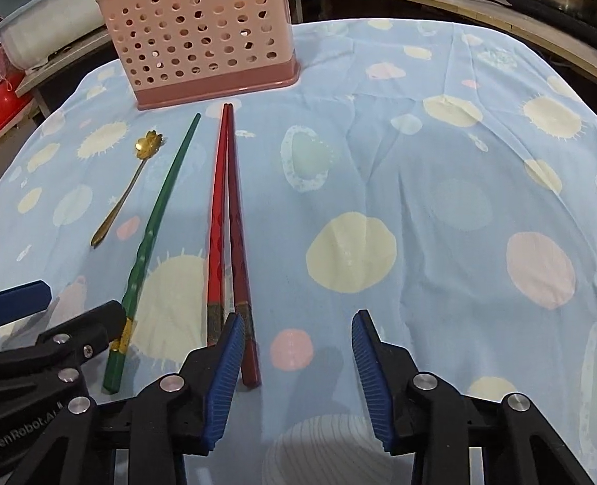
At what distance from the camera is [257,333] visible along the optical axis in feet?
0.470

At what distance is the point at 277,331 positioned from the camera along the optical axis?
0.468ft

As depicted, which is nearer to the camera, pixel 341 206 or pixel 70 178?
pixel 341 206

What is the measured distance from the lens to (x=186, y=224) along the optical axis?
19.0 cm

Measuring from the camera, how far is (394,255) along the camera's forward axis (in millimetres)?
158

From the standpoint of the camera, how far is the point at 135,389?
129mm

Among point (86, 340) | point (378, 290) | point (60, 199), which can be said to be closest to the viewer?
point (86, 340)

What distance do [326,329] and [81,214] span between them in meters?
0.210

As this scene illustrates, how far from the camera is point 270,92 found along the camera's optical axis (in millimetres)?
281

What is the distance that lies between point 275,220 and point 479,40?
37.7cm

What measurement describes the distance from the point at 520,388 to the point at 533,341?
0.024 metres

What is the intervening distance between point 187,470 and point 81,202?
0.727ft

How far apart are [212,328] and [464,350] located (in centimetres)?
11.6

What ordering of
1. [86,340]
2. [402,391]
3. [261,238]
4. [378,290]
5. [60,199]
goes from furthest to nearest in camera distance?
[60,199], [261,238], [378,290], [86,340], [402,391]

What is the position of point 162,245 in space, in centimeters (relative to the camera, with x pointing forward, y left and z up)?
(18.3, 8.2, -0.2)

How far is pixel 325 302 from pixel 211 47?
0.253 meters

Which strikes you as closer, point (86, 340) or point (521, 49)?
point (86, 340)

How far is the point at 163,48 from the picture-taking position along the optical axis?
0.253m

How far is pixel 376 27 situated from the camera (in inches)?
14.04

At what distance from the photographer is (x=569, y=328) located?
0.375 ft

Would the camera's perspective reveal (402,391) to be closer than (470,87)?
Yes

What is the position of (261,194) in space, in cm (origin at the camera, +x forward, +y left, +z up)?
(19.7, 2.3, 3.0)

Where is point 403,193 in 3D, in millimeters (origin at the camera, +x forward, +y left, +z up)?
(182, -62, 29)
